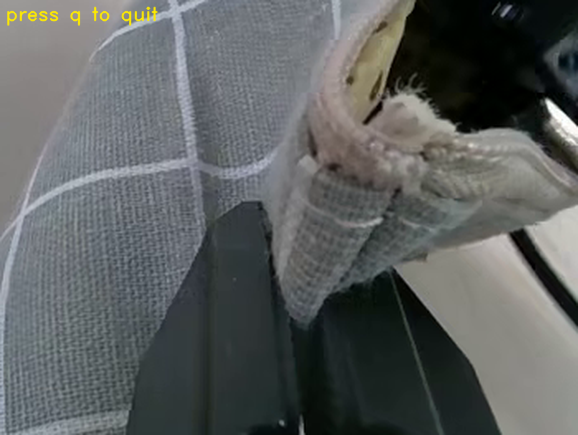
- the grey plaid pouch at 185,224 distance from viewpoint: 107 mm
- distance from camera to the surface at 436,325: 69 mm
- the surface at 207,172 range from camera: 113 mm
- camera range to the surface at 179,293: 70 mm
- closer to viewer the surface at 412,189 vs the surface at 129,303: The surface at 412,189
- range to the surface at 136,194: 109 mm
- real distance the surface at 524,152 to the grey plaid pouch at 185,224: 56 mm
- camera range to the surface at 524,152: 69 mm
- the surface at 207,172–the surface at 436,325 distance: 56 mm
